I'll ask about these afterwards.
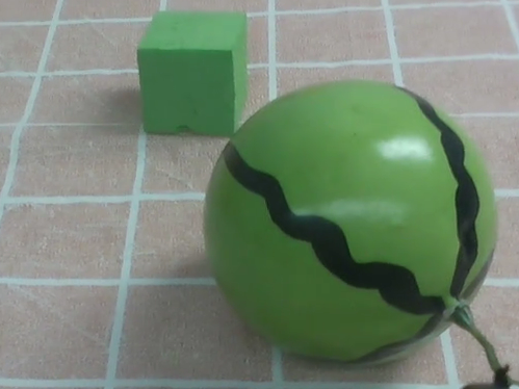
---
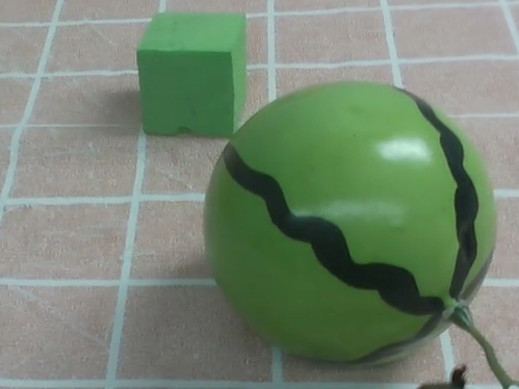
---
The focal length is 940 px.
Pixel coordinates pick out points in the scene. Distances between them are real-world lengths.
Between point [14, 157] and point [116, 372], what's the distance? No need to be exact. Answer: 11 centimeters.
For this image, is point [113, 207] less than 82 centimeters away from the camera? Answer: Yes.
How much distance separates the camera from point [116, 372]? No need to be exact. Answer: 28 centimeters.
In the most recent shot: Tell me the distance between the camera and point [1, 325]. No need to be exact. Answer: 29 centimeters.
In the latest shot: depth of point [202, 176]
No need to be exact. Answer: 34 centimeters.
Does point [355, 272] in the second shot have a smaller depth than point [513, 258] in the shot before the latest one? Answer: Yes.
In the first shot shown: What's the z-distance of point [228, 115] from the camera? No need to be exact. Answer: 35 centimeters.
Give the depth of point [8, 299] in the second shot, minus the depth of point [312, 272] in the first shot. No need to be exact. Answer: 7 centimeters.
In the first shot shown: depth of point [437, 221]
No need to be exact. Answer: 24 centimeters.
